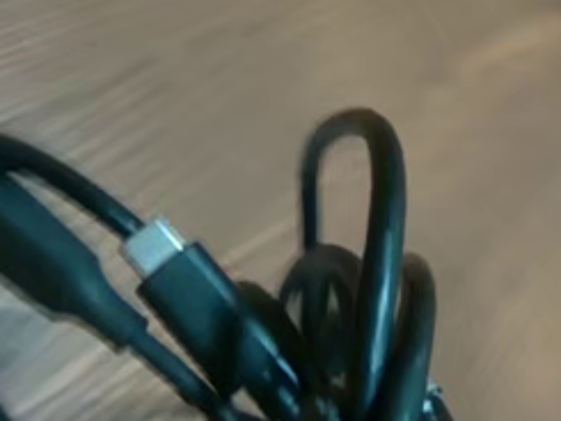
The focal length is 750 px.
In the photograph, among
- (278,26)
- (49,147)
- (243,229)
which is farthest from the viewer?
(278,26)

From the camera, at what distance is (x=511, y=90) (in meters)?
0.66

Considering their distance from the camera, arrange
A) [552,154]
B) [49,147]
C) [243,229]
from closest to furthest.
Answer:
[49,147], [243,229], [552,154]

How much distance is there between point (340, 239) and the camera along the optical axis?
0.50 m

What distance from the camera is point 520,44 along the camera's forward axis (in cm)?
68.6

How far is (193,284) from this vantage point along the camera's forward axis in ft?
0.42

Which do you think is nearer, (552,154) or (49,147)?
(49,147)

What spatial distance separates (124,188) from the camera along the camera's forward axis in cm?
42.5

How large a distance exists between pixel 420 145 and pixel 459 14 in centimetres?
15.5

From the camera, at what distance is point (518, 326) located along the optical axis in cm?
57.5

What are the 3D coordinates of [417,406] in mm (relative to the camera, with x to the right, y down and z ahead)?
(16, 22, 86)

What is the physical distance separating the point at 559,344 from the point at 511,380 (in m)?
0.07

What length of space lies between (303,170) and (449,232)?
0.14 metres

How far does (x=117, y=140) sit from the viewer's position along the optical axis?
42.9 centimetres

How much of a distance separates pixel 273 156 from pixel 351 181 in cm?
6.4

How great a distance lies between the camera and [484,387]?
0.54 m

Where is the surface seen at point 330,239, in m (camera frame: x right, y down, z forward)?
(0.035, 0.018, 0.494)

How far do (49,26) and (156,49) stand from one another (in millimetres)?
63

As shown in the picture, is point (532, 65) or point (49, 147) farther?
point (532, 65)

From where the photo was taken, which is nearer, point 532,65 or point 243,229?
point 243,229

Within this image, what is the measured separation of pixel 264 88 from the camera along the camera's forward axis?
498 millimetres

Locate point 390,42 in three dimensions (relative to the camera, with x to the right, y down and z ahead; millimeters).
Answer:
(88, -134, 580)

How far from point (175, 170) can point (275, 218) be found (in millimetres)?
71
